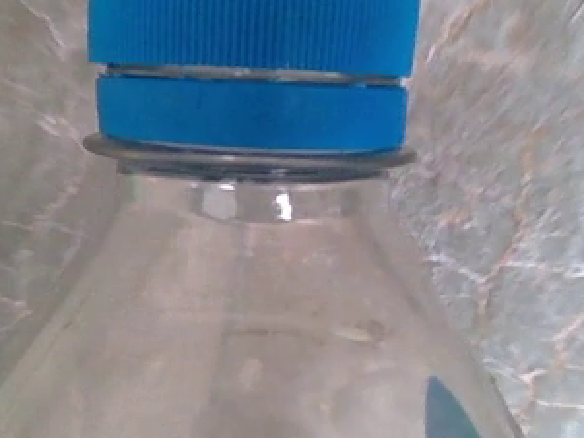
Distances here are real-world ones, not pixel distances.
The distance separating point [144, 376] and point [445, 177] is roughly 112 millimeters.
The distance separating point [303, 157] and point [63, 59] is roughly 118 millimeters.
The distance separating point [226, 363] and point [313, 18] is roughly 31 millimeters.
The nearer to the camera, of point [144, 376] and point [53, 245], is point [144, 376].
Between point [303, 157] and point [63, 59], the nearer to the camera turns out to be point [303, 157].
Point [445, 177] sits 164 millimeters from the camera.
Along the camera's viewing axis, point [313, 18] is 68 millimeters out.
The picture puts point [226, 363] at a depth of 64 millimeters.
